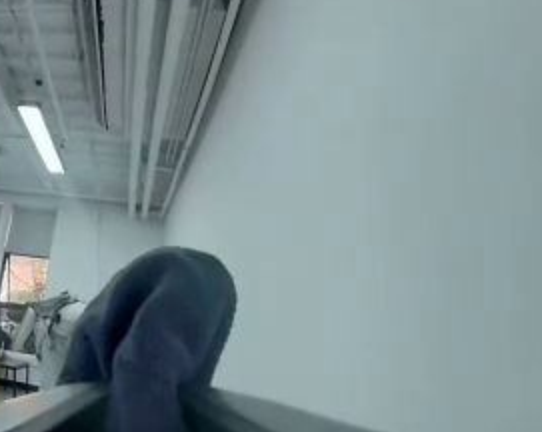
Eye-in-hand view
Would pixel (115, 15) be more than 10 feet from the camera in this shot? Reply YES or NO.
NO
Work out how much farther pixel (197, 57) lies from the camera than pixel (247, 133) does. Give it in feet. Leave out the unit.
1.1
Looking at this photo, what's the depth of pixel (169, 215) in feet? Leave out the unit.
11.0
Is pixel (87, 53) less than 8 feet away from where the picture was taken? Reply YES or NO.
YES
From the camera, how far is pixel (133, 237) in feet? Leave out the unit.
12.0
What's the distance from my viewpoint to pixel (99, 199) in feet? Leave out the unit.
11.7
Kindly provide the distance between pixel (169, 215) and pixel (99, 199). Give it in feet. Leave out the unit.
3.8
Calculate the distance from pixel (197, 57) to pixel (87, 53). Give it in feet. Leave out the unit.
2.3
